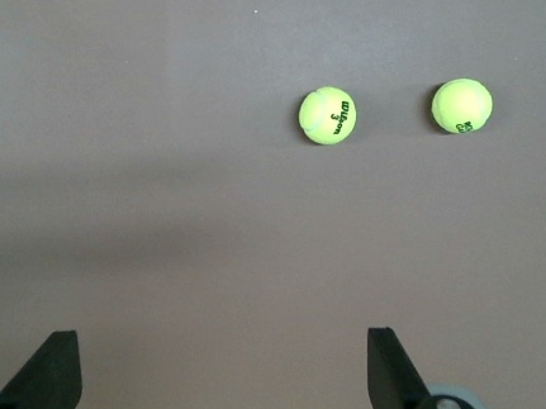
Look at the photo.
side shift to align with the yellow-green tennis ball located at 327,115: right 9.8 centimeters
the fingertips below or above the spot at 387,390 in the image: above
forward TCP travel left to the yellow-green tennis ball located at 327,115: 41.9 centimeters
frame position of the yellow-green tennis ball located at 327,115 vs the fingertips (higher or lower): higher
